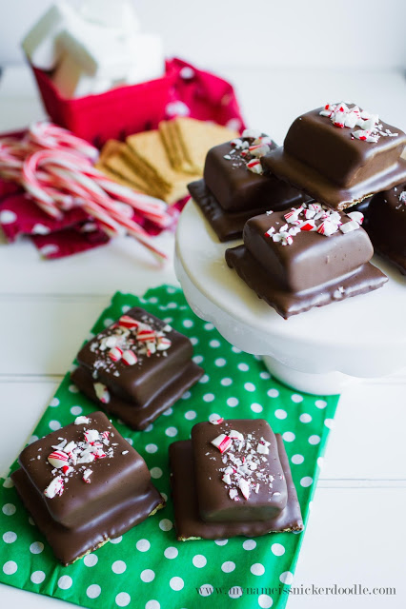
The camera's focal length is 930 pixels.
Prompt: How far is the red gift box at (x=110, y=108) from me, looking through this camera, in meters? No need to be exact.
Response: Maybe 0.63 meters.

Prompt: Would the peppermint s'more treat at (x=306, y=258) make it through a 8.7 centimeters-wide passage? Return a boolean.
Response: True

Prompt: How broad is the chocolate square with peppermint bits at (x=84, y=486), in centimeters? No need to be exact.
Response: roughly 7 centimeters

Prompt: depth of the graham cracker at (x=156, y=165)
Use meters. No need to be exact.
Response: Maybe 0.61 meters.

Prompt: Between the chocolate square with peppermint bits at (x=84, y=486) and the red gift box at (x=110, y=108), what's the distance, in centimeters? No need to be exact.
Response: Roughly 29 centimeters in a straight line.

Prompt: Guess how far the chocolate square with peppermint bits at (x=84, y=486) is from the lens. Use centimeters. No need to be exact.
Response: Looks like 44 centimeters.

